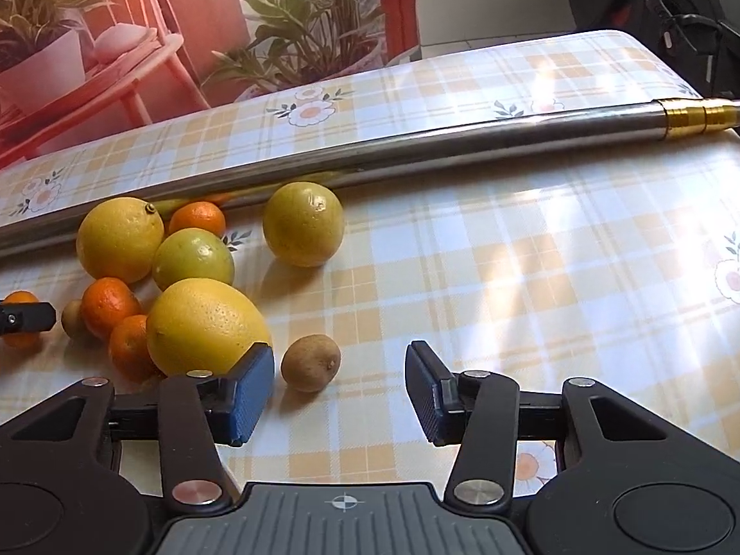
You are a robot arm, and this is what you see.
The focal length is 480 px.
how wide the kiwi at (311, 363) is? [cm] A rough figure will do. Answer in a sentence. The width of the kiwi at (311, 363) is 3 cm.
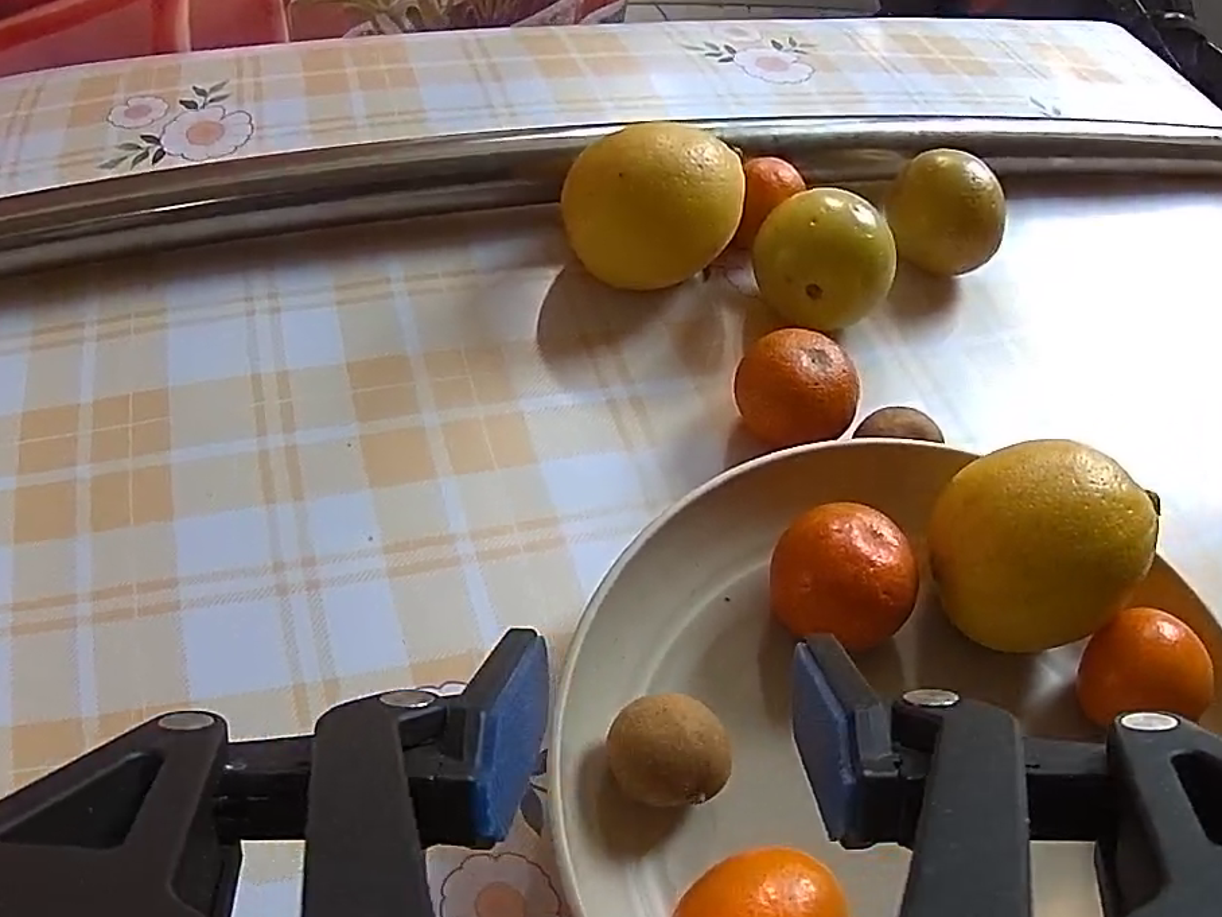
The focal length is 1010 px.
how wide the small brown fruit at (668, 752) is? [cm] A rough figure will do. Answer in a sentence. The width of the small brown fruit at (668, 752) is 3 cm.
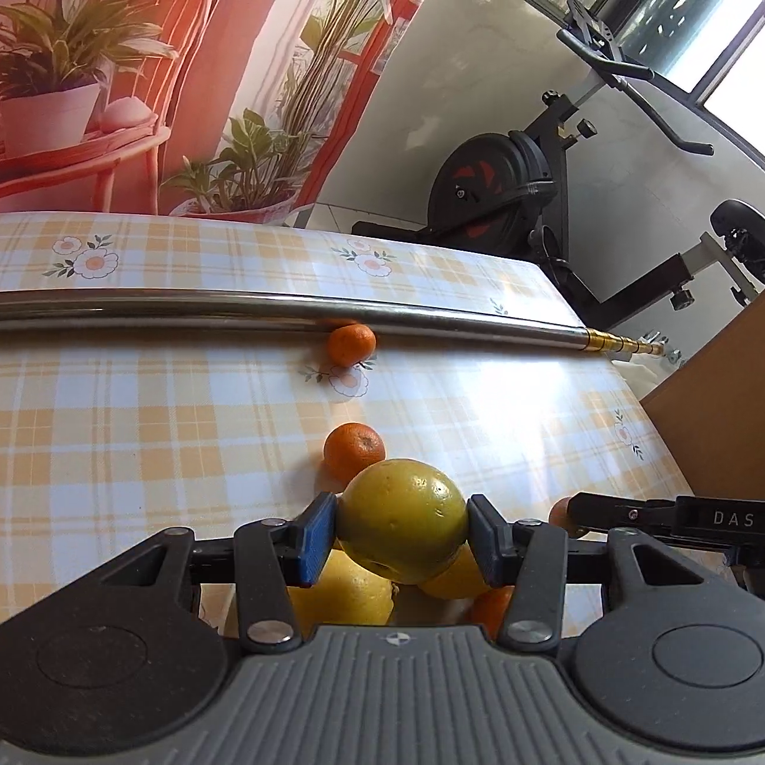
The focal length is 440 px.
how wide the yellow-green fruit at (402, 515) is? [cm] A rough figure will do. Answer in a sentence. The width of the yellow-green fruit at (402, 515) is 4 cm.
